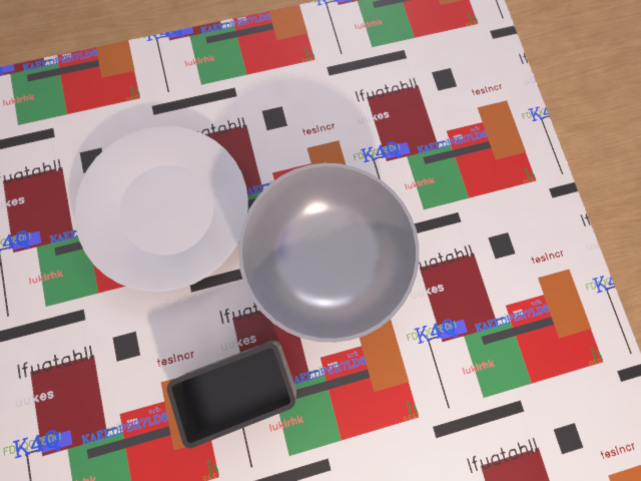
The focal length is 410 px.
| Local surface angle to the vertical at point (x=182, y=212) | 90° |
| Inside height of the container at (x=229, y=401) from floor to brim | 33 mm |
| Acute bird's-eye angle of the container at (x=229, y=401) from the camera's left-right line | 20° |
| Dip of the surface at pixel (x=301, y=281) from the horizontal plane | 8° |
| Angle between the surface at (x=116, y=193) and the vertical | 62° |
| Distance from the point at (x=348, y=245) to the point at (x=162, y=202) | 175 mm |
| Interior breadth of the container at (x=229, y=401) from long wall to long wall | 45 mm |
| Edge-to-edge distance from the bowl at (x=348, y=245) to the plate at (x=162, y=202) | 18 mm |
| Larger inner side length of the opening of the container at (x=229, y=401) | 84 mm |
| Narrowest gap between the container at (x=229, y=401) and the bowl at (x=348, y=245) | 18 mm |
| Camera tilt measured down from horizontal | 80° |
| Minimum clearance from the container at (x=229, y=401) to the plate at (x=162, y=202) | 69 mm |
